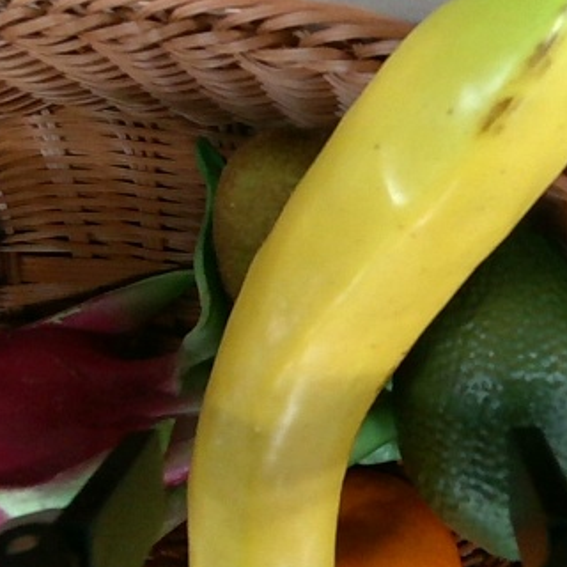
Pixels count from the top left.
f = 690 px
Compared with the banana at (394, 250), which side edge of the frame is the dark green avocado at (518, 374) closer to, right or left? Right.
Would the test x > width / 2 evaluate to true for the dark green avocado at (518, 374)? Yes.
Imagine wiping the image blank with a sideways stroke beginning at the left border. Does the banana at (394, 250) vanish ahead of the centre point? No.
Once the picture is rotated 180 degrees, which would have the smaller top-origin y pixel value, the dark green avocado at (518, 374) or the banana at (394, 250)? The dark green avocado.
